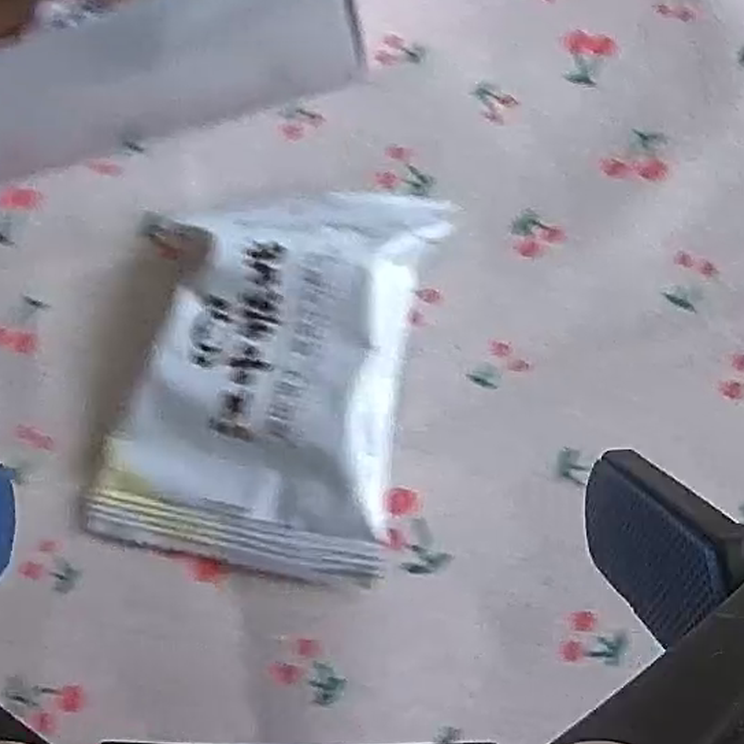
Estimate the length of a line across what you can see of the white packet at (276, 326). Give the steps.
Real size ≈ 8.2 cm
Opposite edges: (229, 561), (302, 198)
Size in the image = sqrt((302 - 229)^2 + (561 - 198)^2) = 370 px
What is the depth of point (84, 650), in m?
0.19
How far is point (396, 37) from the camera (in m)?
0.27
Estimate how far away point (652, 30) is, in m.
0.25
